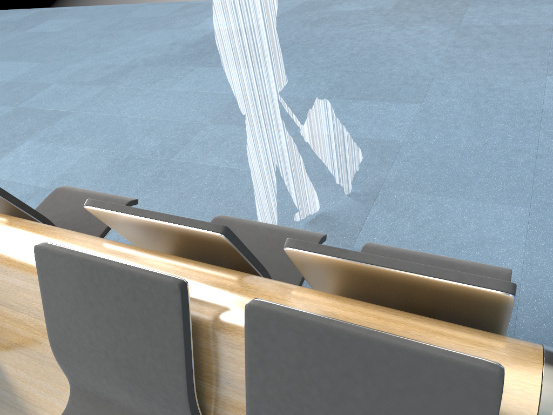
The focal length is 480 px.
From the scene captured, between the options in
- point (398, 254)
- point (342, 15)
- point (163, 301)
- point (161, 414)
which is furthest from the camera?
point (342, 15)

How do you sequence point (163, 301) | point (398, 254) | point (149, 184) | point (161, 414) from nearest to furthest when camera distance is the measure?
point (163, 301)
point (161, 414)
point (398, 254)
point (149, 184)

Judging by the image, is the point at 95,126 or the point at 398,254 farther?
the point at 95,126

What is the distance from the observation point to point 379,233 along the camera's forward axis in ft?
7.79

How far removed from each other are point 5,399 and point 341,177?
5.89 ft

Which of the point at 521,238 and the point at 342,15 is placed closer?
the point at 521,238

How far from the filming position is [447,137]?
2926mm

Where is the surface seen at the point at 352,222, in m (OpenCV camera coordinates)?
(0.39, 0.08, 2.47)

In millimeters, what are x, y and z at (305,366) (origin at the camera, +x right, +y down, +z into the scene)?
(58, 316, 953)

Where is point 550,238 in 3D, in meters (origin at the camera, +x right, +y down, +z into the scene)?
(1.23, 0.14, 2.16)

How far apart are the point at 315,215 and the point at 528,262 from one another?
1.03 meters

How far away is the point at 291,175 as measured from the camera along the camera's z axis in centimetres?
234

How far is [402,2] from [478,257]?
3.76 m

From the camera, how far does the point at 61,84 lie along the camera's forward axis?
486 centimetres

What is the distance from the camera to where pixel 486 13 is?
4.39 meters

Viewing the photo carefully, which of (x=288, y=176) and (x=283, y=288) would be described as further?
(x=288, y=176)

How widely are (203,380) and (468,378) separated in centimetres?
67

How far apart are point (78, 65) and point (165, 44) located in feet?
3.21

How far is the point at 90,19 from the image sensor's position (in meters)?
6.77

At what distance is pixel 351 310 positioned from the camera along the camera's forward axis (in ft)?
3.47

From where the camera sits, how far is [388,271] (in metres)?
1.00

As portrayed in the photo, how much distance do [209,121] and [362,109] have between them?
115 centimetres

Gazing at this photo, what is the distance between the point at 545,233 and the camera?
7.18 ft
